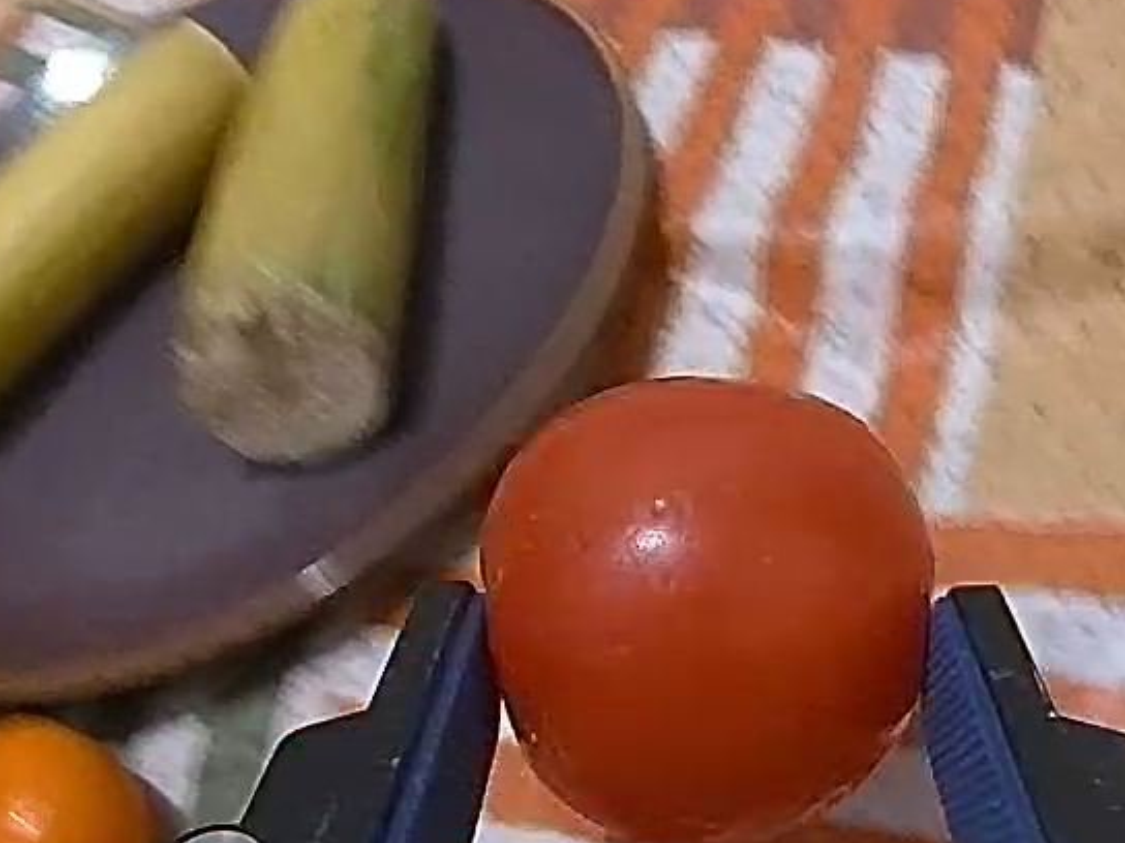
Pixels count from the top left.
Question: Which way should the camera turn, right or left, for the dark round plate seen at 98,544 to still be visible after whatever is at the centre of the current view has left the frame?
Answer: left

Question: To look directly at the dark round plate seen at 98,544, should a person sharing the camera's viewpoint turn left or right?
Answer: left

